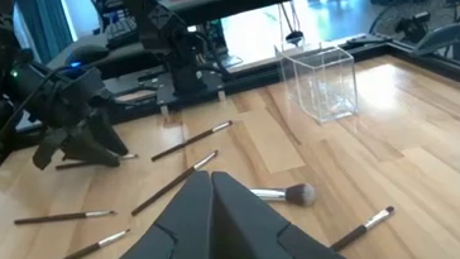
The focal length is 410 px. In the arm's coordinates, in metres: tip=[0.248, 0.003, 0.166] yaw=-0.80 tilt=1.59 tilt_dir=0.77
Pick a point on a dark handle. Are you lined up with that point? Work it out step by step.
Dark handle: pixel (359, 231)
Where the gripper would land if lowered straight down: below the image
Gap right in the image ≈ 0.107 m
Gap up in the image ≈ 0.200 m
Image right, in the arm's axes = (cos(yaw), sin(yaw)) = (cos(-0.80), sin(-0.80)) = (0.697, -0.717)
Image up, in the arm's axes = (-sin(yaw), cos(yaw)) = (0.717, 0.697)
Move = gap right · image right + gap up · image up = 0.107 · (0.697, -0.717) + 0.200 · (0.717, 0.697) = (0.218, 0.063) m
Target = tip + move = (0.248, 0.003) + (0.218, 0.063) = (0.466, 0.066) m
Length of the move = √(0.218² + 0.063²) = 0.227 m
Lined up (within 0.02 m)? 0.227 ≥ 0.02, so no
